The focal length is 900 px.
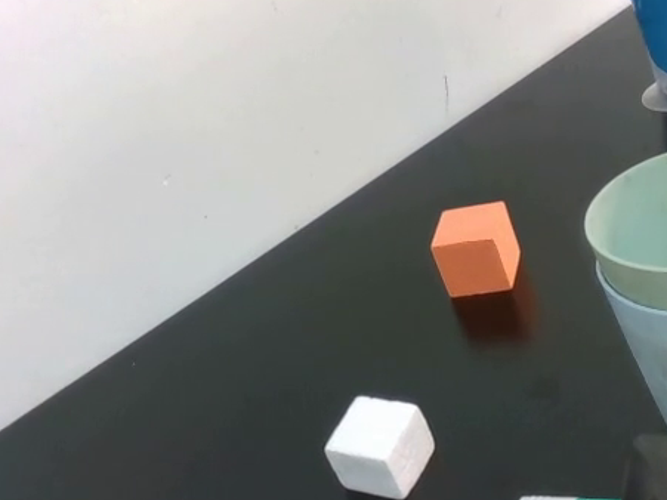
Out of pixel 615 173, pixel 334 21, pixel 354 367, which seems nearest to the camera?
pixel 354 367

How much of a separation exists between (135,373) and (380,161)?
245mm

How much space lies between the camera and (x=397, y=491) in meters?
0.389

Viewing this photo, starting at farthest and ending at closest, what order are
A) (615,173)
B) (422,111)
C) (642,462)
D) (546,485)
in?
(422,111) > (615,173) > (546,485) > (642,462)

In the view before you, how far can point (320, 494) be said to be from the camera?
0.412 m

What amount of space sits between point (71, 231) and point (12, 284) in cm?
4.8

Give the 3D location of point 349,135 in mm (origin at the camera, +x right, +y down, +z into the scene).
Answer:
(12, -84, 662)

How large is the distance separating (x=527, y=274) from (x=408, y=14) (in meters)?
0.252

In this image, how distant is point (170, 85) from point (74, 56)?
0.062 meters

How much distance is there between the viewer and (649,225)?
1.135 ft

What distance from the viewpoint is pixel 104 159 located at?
22.37 inches

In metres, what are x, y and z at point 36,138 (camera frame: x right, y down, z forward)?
(-0.176, -0.066, 0.543)

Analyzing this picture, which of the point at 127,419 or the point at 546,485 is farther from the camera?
the point at 127,419

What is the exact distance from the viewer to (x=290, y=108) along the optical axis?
0.629m

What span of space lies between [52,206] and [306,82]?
192 millimetres

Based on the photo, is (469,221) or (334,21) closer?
(469,221)

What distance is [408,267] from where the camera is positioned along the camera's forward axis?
0.553 meters

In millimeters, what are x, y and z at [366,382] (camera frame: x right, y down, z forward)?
(17, 70, 470)

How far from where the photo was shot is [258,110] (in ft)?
2.022

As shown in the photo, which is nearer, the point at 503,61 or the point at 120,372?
the point at 120,372

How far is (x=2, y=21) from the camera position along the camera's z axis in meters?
0.517

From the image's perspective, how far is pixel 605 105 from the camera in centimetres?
63.8

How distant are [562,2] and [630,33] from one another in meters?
0.060
